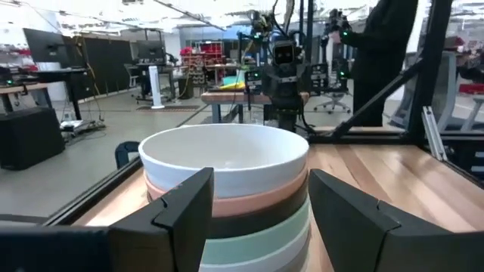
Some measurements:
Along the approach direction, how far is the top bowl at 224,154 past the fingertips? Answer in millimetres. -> Around 172 millimetres forward.
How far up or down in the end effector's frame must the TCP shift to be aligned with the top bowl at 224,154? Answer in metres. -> Move 0.063 metres down.
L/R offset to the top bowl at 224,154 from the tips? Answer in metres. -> Something like 0.033 metres to the left.
